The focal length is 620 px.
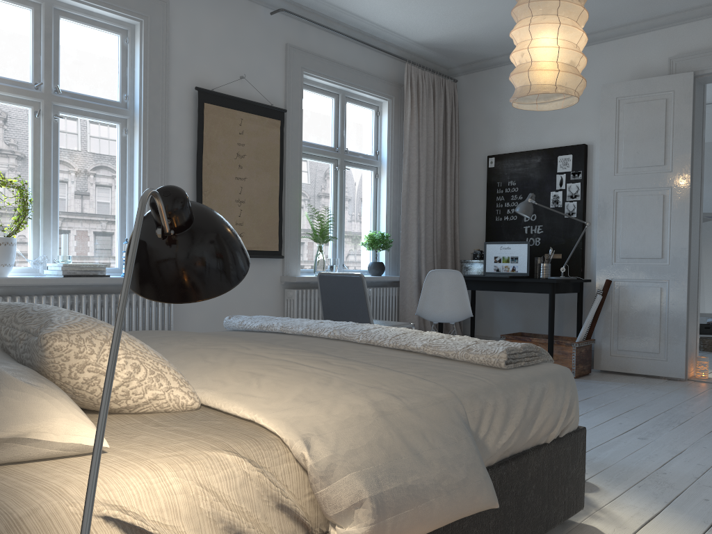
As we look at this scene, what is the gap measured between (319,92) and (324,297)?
198cm

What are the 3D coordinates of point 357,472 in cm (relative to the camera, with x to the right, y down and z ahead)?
(0, 36, 115)

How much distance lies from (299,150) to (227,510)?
4052mm

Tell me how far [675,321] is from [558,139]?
1.84 m

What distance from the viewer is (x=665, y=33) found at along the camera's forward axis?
15.9ft

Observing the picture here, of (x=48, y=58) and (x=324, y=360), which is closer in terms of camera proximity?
(x=324, y=360)

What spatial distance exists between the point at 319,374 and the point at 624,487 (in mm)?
1552

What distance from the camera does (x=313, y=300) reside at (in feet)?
15.8

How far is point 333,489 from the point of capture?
3.66ft

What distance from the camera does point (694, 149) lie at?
473 cm

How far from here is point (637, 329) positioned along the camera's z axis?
4.88 metres

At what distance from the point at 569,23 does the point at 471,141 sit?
346 centimetres

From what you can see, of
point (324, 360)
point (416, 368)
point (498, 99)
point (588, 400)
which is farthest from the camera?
point (498, 99)

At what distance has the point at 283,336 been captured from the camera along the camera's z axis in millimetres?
2412

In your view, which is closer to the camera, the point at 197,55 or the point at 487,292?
the point at 197,55

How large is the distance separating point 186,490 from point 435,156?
510 cm

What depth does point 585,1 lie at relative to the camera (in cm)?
273

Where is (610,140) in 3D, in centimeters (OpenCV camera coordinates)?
(205, -111, 498)

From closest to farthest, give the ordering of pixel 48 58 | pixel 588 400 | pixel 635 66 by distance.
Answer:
1. pixel 48 58
2. pixel 588 400
3. pixel 635 66

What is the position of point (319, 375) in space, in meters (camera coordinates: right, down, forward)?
(-0.09, 0.24, 1.50)

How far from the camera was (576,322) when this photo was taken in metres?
5.35

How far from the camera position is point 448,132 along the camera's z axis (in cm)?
589

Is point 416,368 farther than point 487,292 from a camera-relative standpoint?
No
